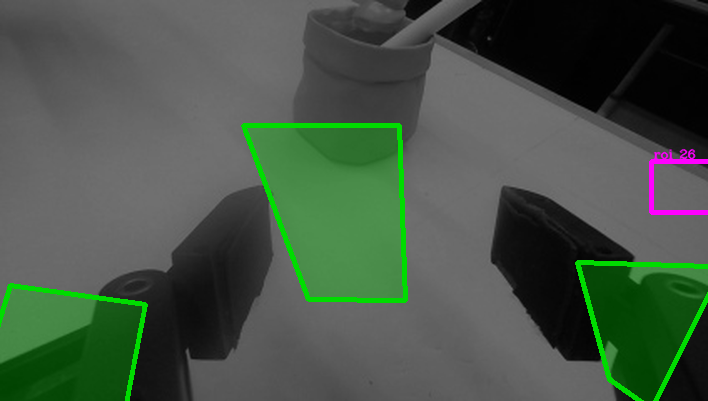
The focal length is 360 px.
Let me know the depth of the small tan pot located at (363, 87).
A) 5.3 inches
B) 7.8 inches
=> B)
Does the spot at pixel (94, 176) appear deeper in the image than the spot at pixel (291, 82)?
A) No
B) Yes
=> A)
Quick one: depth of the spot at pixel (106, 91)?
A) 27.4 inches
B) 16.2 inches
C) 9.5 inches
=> C)
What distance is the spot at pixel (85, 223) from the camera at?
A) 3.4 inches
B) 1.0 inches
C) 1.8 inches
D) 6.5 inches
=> D)
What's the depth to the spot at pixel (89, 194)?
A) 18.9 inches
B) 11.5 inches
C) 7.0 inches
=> C)
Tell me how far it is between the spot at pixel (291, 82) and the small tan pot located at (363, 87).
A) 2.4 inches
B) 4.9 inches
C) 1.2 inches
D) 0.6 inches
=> B)
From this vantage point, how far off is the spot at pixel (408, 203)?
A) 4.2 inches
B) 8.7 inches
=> B)
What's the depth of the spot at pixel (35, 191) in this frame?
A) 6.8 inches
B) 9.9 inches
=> A)
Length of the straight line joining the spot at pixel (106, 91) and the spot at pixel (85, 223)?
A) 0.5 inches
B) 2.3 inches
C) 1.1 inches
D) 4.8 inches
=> D)
